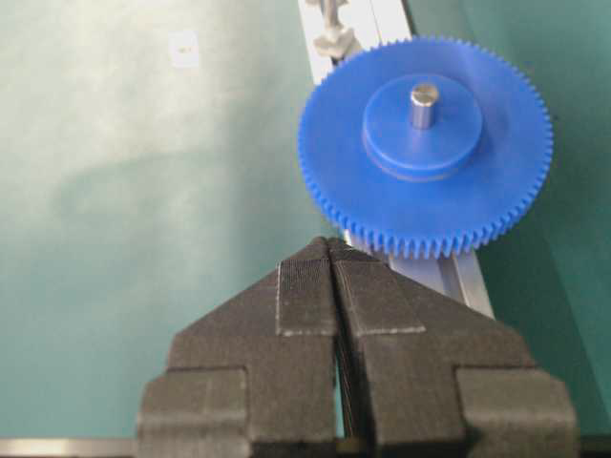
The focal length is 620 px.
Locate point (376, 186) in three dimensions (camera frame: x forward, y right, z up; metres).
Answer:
(0.285, 0.034, 0.024)

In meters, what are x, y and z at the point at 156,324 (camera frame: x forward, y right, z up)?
(0.328, -0.077, -0.046)

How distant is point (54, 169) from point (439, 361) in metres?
0.35

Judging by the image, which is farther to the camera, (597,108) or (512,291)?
(597,108)

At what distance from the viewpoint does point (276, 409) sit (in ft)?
0.25

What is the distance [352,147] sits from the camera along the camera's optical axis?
295mm

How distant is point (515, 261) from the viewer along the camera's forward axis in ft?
1.05

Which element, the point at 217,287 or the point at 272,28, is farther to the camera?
the point at 272,28

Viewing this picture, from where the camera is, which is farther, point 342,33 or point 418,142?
point 342,33

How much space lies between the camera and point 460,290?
0.30 meters

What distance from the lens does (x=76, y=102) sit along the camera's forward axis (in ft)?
1.32

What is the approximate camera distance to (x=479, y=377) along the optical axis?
8.0 centimetres

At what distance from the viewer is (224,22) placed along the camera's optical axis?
1.373 ft

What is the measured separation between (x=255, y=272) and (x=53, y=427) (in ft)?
0.42

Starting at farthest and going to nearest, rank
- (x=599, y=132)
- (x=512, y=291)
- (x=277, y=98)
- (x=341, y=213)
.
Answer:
1. (x=277, y=98)
2. (x=599, y=132)
3. (x=512, y=291)
4. (x=341, y=213)

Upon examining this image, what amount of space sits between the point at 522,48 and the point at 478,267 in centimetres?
15.8

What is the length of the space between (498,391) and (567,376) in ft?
0.79

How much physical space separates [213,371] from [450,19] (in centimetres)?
36.7

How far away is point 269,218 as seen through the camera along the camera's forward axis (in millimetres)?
348

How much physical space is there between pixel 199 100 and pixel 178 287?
0.415 ft

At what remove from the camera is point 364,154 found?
0.29 m

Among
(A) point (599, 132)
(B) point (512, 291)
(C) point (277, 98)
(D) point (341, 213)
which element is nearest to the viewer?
(D) point (341, 213)

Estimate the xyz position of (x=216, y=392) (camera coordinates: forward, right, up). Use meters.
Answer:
(0.078, -0.011, -0.020)
